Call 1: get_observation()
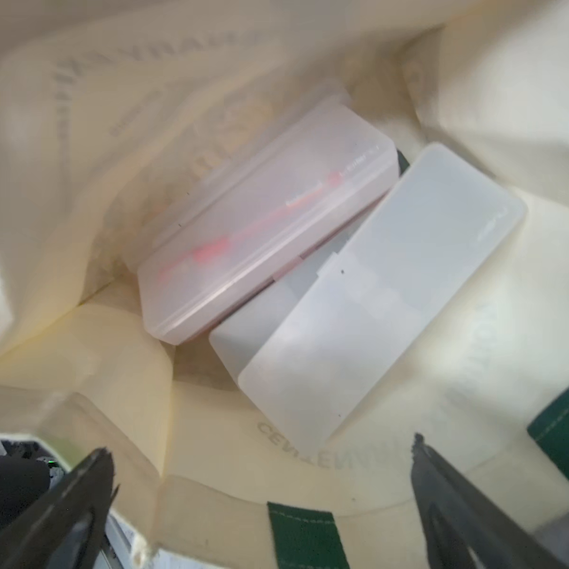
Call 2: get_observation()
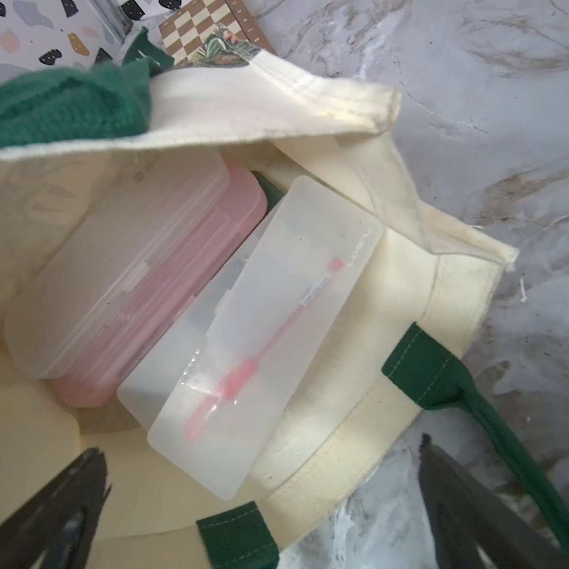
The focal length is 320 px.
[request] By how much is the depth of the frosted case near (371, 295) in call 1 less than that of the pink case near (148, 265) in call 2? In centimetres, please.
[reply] 3.8 cm
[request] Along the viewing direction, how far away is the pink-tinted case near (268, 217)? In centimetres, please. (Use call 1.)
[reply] 21.7 cm
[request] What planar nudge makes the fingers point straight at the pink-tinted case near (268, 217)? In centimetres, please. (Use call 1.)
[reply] 0.2 cm to the right, 2.8 cm up
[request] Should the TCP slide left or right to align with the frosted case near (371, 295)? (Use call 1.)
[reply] Right
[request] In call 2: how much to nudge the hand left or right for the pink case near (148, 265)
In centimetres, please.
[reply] 8.8 cm to the left
